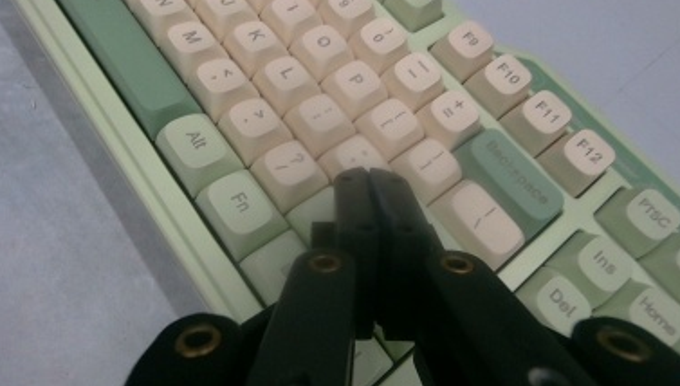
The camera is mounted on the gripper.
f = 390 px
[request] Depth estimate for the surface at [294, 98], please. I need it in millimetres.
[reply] Approximately 126 millimetres.
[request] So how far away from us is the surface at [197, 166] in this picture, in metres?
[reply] Approximately 0.109 metres.
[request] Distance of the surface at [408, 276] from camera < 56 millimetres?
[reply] No.
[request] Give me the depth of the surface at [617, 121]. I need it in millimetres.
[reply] Approximately 199 millimetres.
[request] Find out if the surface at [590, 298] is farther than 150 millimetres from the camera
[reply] No.
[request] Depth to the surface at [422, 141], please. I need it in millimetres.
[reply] Approximately 126 millimetres.
